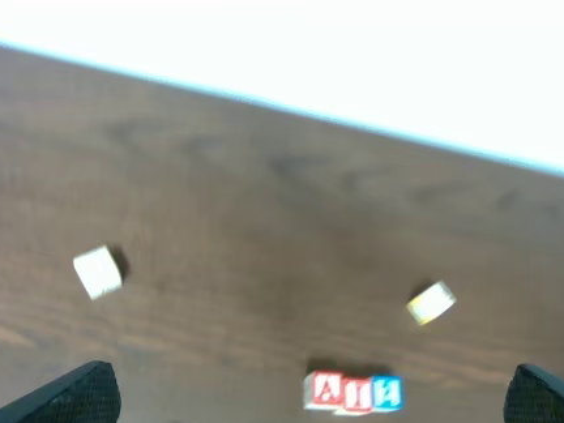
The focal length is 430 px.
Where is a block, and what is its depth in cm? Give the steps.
Pixel: (324, 383)
Endpoints: (323, 371), (323, 409)
Size in the image = 409 - 371 = 38 px
Physical size ≈ 3.3 cm
Depth = focal length × physical size / size in the image = 430 × 3.3 / 38 = 37.3 cm
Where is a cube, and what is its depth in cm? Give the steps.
Pixel: (388, 389)
Endpoints: (387, 376), (387, 411)
Size in the image = 411 - 376 = 35 px
Physical size ≈ 3.2 cm
Depth = focal length × physical size / size in the image = 430 × 3.2 / 35 = 39.3 cm
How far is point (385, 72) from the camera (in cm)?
54.0
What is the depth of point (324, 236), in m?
0.484
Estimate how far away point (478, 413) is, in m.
0.445
